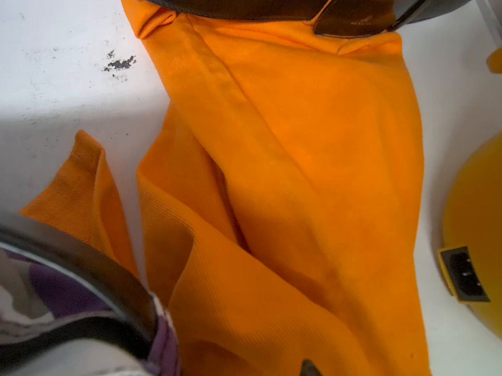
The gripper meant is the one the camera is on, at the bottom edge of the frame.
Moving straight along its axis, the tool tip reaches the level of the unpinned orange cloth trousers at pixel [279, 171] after 8.5 cm.
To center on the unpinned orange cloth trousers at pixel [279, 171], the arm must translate right.
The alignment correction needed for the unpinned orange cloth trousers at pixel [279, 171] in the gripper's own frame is 2.7 cm right and 4.5 cm up.
